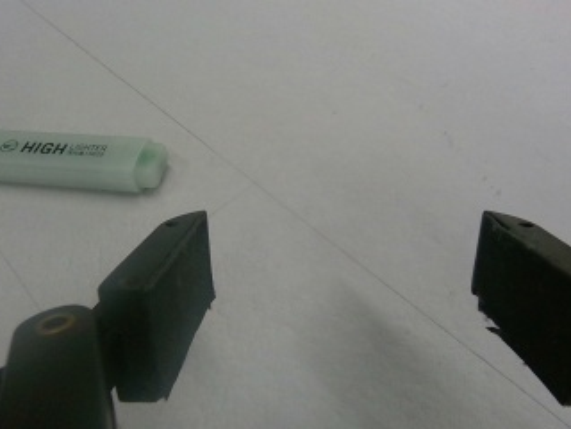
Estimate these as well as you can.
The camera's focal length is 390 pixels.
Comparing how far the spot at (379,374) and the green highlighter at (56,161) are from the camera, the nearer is the spot at (379,374).
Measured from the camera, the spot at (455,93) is 20.9 cm away.
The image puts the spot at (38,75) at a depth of 22.4 cm.
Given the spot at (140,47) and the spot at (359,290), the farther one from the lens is the spot at (140,47).
